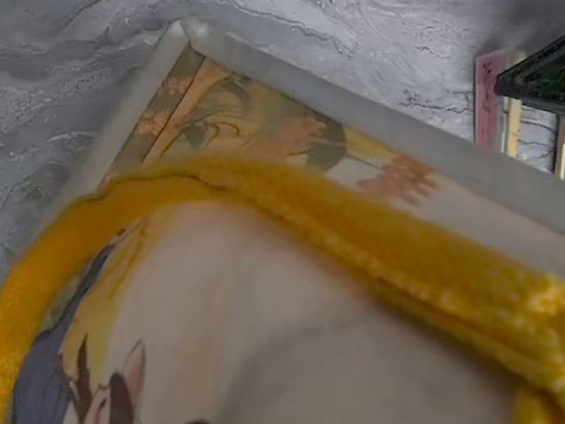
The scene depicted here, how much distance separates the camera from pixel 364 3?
0.49 meters

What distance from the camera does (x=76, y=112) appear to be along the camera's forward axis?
40.7cm

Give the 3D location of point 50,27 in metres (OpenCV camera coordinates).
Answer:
(-0.181, -0.135, 0.416)

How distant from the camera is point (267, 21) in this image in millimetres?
463

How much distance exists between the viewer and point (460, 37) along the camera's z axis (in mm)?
503

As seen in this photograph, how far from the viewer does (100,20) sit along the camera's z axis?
0.43 metres

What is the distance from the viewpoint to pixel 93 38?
16.63 inches

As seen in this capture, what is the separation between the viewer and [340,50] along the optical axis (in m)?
0.47

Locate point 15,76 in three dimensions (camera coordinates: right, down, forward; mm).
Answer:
(-199, -95, 401)

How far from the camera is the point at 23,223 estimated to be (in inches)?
15.00

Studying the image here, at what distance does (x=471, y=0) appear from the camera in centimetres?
51.6
